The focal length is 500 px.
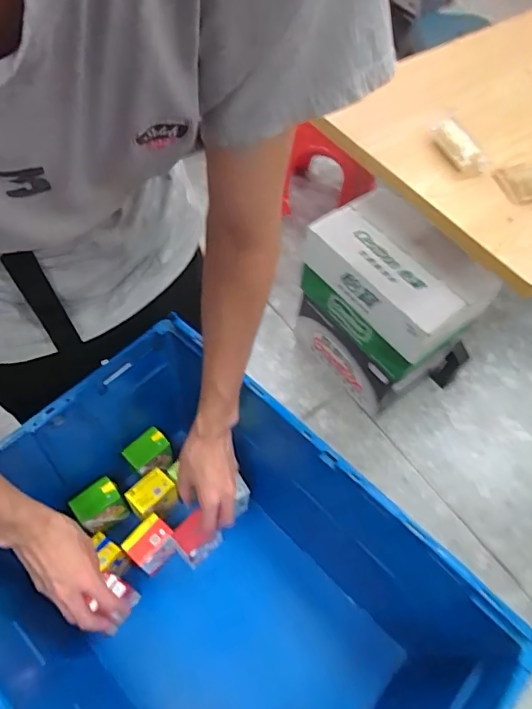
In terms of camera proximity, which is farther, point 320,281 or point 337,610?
point 320,281

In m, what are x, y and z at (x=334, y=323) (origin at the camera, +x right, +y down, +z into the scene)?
(0.175, -0.078, 1.265)

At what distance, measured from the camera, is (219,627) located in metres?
0.800

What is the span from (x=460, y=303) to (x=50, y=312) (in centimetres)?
82.2

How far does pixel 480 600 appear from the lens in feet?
1.723

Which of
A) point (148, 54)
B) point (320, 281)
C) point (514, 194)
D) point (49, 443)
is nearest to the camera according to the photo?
point (148, 54)

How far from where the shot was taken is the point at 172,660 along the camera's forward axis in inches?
30.33

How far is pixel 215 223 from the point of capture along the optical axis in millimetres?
455

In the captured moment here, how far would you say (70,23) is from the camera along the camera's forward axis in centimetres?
22.8

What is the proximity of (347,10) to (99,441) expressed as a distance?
61.0cm

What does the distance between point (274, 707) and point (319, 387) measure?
33.52 inches

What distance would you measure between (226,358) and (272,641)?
51.4 cm

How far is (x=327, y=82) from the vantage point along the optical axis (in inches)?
12.68

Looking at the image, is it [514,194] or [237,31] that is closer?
[237,31]

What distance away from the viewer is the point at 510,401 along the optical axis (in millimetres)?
1442

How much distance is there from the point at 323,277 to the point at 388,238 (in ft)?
0.577

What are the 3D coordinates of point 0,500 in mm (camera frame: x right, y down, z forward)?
(-264, 145, 494)

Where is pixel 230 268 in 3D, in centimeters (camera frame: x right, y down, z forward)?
(-3.4, -8.1, 47.1)

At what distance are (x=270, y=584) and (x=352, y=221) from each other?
0.793 meters

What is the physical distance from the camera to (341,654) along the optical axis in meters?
0.740

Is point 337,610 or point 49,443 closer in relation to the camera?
point 49,443

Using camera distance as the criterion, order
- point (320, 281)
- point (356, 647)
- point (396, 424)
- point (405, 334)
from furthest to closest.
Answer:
point (396, 424) > point (320, 281) > point (405, 334) > point (356, 647)

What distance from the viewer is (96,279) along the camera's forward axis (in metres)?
0.606
